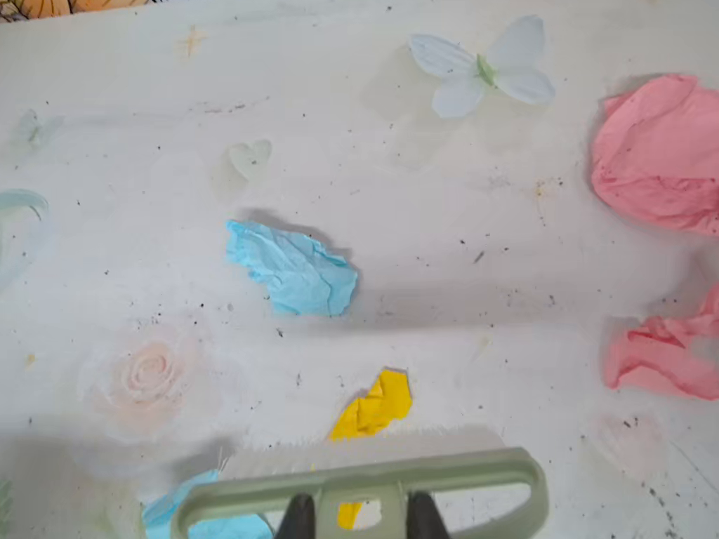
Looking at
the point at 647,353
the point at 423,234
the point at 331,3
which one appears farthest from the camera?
the point at 331,3

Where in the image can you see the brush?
(460, 467)

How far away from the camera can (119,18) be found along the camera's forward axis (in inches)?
16.88

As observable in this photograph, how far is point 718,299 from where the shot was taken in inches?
9.77

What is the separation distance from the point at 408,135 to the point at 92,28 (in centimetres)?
31.9

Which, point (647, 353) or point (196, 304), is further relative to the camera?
point (196, 304)

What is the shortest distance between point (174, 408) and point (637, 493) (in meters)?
0.262

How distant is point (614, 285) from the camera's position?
28.3cm

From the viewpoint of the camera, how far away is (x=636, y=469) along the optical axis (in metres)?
0.249

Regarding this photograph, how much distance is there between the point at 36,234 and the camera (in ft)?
1.166

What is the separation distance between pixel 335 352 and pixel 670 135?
23.6cm

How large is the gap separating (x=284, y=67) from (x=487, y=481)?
1.143 feet

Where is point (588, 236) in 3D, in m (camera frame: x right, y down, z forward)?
(0.144, -0.019, 0.295)

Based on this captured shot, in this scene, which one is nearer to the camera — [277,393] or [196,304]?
[277,393]

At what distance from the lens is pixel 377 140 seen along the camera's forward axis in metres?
0.342

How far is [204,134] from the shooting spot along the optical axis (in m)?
0.367

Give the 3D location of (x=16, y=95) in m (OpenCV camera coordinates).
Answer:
(-0.302, -0.144, 0.411)

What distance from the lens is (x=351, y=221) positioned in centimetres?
32.2
